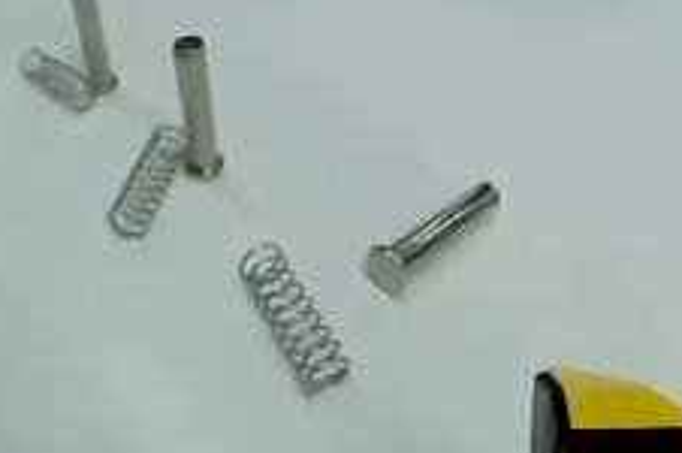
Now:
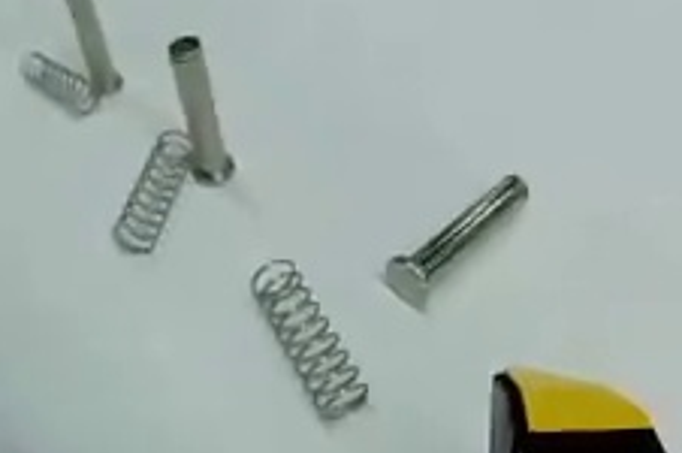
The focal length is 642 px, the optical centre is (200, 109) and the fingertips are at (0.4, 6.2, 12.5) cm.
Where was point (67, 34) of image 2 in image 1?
[69, 32]
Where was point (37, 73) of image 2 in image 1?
[37, 69]
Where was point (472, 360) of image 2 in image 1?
[446, 350]
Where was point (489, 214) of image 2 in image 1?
[463, 216]
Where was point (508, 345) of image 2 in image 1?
[483, 336]
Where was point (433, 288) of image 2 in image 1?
[409, 278]
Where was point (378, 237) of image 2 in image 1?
[359, 231]
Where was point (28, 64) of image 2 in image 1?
[28, 60]
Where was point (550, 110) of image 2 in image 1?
[524, 128]
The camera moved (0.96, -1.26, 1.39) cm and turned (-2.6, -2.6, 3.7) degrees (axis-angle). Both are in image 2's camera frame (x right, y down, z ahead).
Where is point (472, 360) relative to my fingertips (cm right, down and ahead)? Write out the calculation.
Same point in image 1: (446, 350)
Lens distortion: too large to triangulate
Estimated depth ≈ 16.0 cm
Right of the camera ≈ 7.7 cm
Down from the camera ≈ 7.1 cm
From the fingertips = (right, down, depth) − fingertips = (7.7, 7.1, 16.0) − (0.4, 6.2, 12.5) = (7.3, 0.9, 3.5) cm
Between the fingers? no
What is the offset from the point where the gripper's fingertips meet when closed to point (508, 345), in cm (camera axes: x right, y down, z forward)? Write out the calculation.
Same point in image 1: (483, 336)
Lens distortion: too large to triangulate
Estimated depth ≈ 16.1 cm
Right of the camera ≈ 8.9 cm
Down from the camera ≈ 6.8 cm
From the fingertips = (right, down, depth) − fingertips = (8.9, 6.8, 16.1) − (0.4, 6.2, 12.5) = (8.5, 0.6, 3.6) cm
Between the fingers? no
